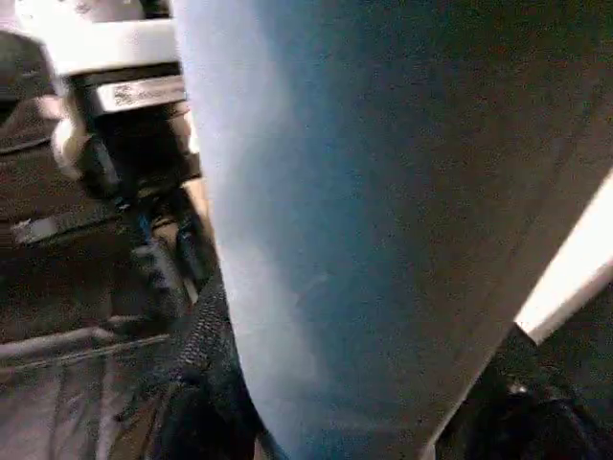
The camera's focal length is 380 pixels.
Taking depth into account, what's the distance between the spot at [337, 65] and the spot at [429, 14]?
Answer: 10 millimeters
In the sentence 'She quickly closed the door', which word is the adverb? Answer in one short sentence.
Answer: The adverb is 'quickly'.
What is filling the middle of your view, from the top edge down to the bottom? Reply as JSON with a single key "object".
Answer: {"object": "smooth blue-grey piece that narrows towards the bottom"}
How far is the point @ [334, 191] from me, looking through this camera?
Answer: 45 millimeters
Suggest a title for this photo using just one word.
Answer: Closeup
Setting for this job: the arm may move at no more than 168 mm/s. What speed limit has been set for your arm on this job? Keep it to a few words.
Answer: 168 mm/s
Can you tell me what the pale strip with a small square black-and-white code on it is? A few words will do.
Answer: A printed label
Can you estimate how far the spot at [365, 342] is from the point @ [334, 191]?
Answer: 25 millimeters
